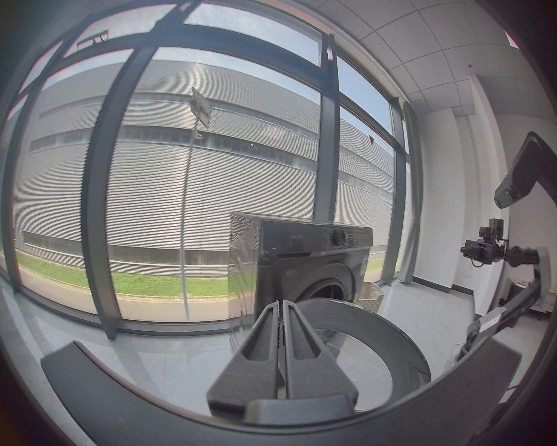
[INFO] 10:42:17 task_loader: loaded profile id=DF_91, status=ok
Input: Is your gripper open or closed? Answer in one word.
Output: Closed
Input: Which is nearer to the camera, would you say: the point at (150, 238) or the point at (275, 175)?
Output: The point at (150, 238), by the look of it.
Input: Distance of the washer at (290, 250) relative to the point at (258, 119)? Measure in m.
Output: Around 0.963 meters, point to point.
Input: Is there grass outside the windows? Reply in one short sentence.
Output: Yes, there is a strip of grass outside.
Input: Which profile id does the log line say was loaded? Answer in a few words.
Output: Profile DF_91
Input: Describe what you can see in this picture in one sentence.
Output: A fisheye view past a dark gripper shows a dark front-loading washing machine beside tall windows, with a grey ribbed building outside and part of a robot arm on the right.
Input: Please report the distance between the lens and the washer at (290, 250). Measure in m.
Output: Approximately 0.430 meters.
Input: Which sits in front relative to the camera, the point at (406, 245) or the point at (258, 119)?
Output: Going with the point at (258, 119).
